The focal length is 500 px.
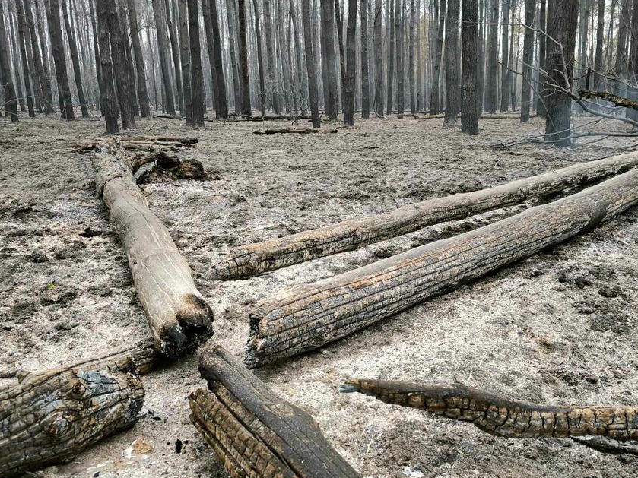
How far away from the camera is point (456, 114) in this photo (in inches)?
494

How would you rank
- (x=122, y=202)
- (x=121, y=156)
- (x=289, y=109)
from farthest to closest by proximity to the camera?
(x=289, y=109) → (x=121, y=156) → (x=122, y=202)

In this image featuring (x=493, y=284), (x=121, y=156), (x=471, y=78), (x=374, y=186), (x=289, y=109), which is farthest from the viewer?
(x=289, y=109)

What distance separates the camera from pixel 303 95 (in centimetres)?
2715

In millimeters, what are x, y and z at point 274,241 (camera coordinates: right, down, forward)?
(-257, 10, 2916)

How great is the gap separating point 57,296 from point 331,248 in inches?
61.5

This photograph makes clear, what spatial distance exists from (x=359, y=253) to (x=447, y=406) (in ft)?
5.98

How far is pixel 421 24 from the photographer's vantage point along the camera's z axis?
1578 inches

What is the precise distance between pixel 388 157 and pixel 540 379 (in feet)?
18.1

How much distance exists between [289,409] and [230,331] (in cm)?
104

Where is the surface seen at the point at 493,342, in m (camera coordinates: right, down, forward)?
(0.81, 0.48, 2.28)

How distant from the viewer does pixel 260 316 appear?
6.72 ft

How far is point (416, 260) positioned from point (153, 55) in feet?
123

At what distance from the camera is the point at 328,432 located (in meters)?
1.73

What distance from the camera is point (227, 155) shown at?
795 centimetres

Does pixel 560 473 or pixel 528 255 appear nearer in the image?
pixel 560 473

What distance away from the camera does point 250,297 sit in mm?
2842

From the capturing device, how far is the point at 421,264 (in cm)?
261

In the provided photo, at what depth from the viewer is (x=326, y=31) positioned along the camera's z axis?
42.5 feet

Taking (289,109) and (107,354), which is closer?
(107,354)

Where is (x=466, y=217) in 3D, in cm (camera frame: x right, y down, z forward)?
(117, -17, 386)

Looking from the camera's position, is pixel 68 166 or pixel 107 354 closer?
pixel 107 354

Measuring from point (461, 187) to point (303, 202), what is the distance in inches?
63.5
